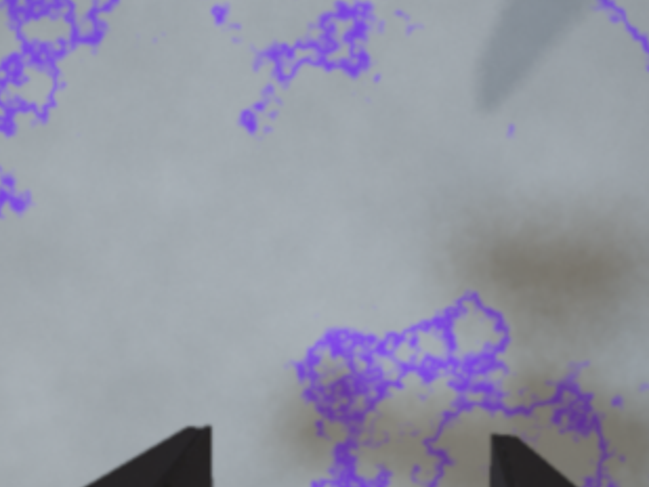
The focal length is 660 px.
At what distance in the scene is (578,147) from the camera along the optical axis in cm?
21.2

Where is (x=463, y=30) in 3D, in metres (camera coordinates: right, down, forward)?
(0.046, -0.070, 0.210)

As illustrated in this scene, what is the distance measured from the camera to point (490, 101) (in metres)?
0.213

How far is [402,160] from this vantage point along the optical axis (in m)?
0.221

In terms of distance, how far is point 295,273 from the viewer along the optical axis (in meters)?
0.233

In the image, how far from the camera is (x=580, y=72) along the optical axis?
0.207 m

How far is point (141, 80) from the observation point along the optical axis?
0.228 meters

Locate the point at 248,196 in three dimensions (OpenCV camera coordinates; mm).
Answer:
(-26, -17, 230)

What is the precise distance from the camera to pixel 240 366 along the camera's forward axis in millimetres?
242

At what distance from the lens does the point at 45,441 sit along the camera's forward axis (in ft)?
0.847

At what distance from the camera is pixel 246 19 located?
219 millimetres

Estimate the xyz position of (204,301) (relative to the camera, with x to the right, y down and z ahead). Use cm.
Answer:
(-4.2, 2.0, 24.0)
